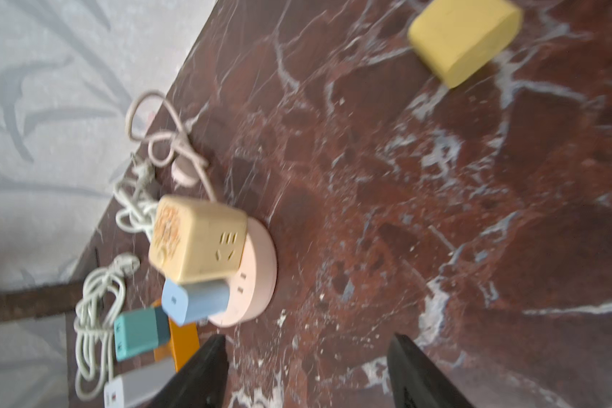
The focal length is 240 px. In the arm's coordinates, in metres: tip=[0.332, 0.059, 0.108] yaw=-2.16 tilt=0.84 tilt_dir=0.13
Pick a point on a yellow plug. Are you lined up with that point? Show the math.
Yellow plug: pixel (200, 230)
Going straight down, the gripper lands at: (392, 297)
Gap right in the image: about -0.119 m
Gap up in the image: about 0.045 m
Image right, in the arm's axes = (cos(yaw), sin(yaw)) = (cos(-2.16), sin(-2.16)) = (-0.556, -0.831)
Image up, in the arm's axes = (-sin(yaw), cos(yaw)) = (0.831, -0.556)
Move = gap right * image right + gap up * image up = -0.119 * (-0.556, -0.831) + 0.045 * (0.831, -0.556) = (0.104, 0.074) m
Target = tip + move = (0.332, 0.059) + (0.104, 0.074) = (0.436, 0.133) m
Length of the move = sqrt(0.104^2 + 0.074^2) = 0.128 m
Lined up (within 0.02 m)? 0.128 >= 0.02, so no
